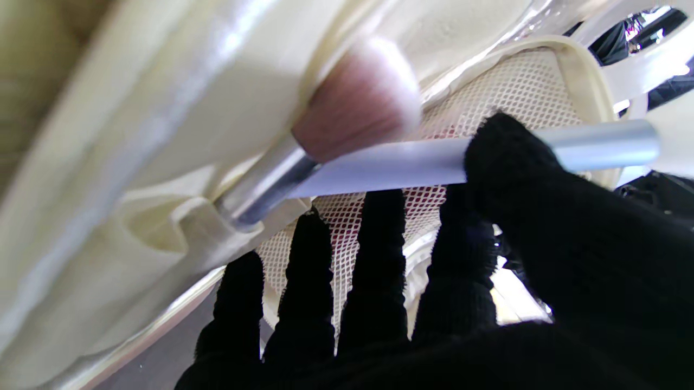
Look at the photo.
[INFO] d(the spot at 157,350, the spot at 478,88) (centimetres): 42
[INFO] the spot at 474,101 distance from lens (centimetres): 16
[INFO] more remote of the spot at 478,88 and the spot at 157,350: spot at 157,350
